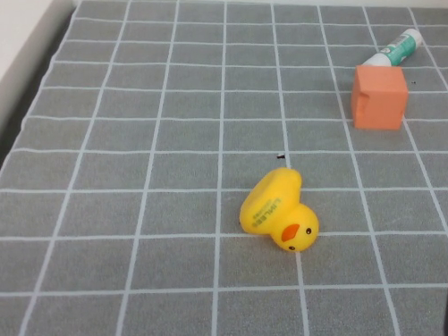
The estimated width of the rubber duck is 5 centimeters.
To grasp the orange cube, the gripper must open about 4 centimeters.
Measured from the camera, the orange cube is 41 centimeters away.
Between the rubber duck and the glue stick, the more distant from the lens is the glue stick.
